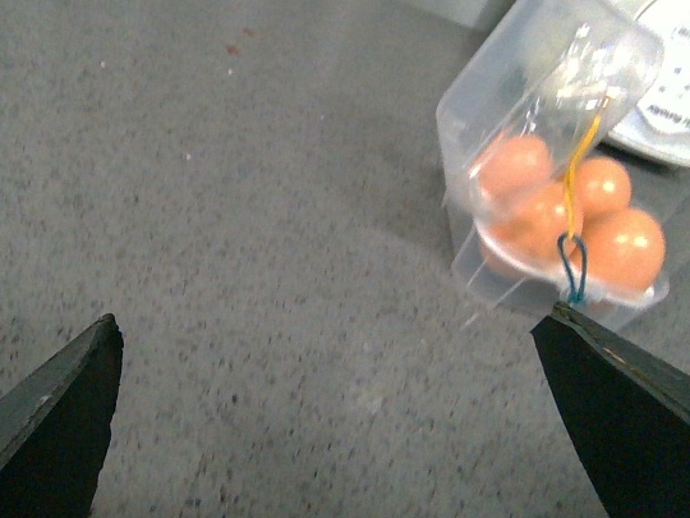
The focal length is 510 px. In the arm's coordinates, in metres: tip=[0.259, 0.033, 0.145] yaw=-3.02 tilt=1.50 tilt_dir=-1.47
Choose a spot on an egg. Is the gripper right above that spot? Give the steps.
Egg: at (626, 246)
Where the gripper would land: (231, 513)
Error right in the image ≈ 0.162 m
Error up in the image ≈ 0.111 m
Image right, in the arm's axes = (cos(yaw), sin(yaw)) = (cos(-3.02), sin(-3.02)) = (-0.993, -0.121)
Image up, in the arm's axes = (-sin(yaw), cos(yaw)) = (0.121, -0.993)
Move = error right × image right + error up × image up = 0.162 × (-0.993, -0.121) + 0.111 × (0.121, -0.993) = (-0.147, -0.130) m
Goal = tip + move = (0.259, 0.033) + (-0.147, -0.130) = (0.112, -0.097) m
Length of the move = √((-0.147)² + (-0.130)²) = 0.196 m
Lined up (within 0.02 m)? 0.196 ≥ 0.02, so no
